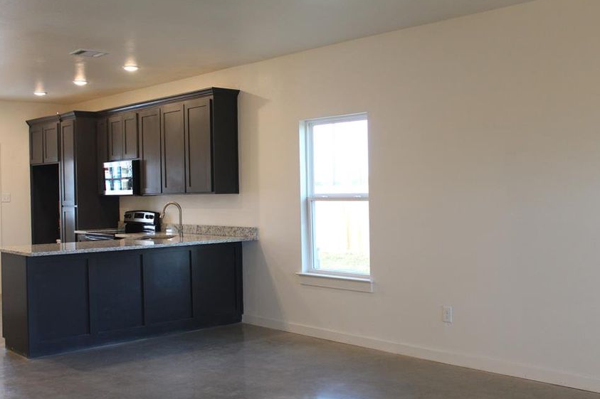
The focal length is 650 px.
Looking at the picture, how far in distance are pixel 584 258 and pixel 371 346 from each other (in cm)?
194

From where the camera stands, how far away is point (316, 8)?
14.9 ft

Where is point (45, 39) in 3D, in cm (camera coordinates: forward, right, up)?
(524, -206, 130)

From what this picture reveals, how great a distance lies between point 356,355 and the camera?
5.18 meters

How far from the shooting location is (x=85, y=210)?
26.3 feet

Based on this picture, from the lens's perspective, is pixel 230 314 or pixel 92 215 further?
pixel 92 215

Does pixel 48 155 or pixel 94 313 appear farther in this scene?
pixel 48 155

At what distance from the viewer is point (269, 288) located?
6.35 metres

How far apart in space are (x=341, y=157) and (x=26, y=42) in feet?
9.24

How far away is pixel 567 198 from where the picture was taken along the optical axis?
4280 mm

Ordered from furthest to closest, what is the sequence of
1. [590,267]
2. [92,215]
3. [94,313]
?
[92,215] > [94,313] > [590,267]

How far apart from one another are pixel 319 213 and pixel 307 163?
47 centimetres

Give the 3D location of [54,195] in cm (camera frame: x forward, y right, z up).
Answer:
(913, -348, 5)

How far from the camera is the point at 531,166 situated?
4.45m

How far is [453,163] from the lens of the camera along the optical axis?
487cm

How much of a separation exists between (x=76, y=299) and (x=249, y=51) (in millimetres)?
2654

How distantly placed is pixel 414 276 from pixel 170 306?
2.34 metres

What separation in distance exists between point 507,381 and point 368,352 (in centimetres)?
123

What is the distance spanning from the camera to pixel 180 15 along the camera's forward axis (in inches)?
182

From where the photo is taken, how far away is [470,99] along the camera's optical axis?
4771mm

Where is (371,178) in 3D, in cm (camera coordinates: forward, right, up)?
(540, 60, 17)

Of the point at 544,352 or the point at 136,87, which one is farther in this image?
the point at 136,87

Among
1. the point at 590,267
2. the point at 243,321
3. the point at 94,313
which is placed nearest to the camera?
the point at 590,267
